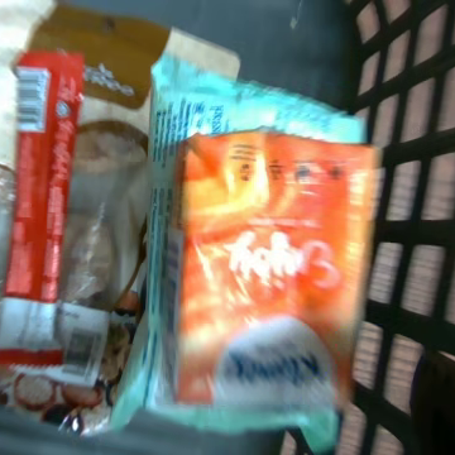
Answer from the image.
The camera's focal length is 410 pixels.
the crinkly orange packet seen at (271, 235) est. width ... 5.3 cm
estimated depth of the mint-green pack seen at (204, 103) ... 12.4 cm
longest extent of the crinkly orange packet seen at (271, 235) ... 7.5 cm
